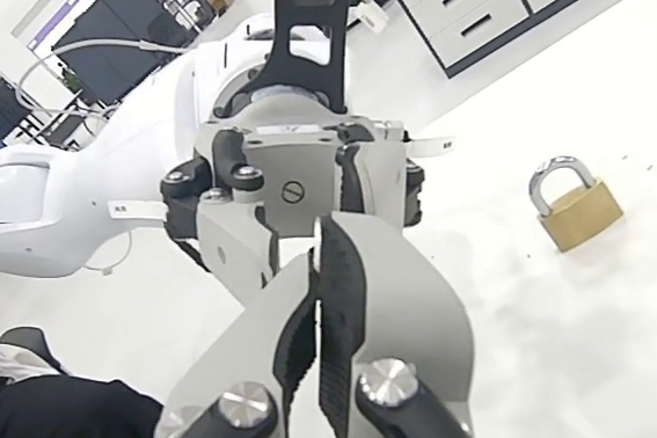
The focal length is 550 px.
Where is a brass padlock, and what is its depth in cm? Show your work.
Location: (584, 213)
Edges: (540, 219), (599, 179)
Size in the image = √((599 − 540)² + (219 − 179)²) = 71 px
Physical size ≈ 4.2 cm
Depth = focal length × physical size ÷ size in the image = 550 × 4.2 ÷ 71 = 32.5 cm
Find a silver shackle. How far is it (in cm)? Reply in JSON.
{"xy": [557, 162], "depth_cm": 33.6}
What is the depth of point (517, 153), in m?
0.459
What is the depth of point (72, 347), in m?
2.981
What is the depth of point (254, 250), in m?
0.163
